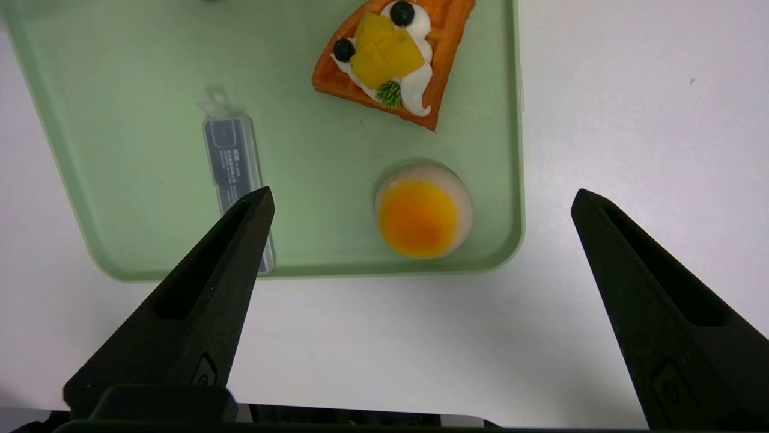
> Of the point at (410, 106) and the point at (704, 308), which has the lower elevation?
The point at (410, 106)
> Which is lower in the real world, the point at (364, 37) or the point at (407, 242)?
The point at (407, 242)
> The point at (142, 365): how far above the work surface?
238 millimeters
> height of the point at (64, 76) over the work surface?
0 millimeters
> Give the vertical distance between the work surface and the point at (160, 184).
0 millimeters
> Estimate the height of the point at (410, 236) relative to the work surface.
34 millimeters
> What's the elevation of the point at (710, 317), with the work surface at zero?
206 millimeters
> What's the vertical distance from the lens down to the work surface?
282 millimeters
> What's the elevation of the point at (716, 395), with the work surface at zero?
222 millimeters
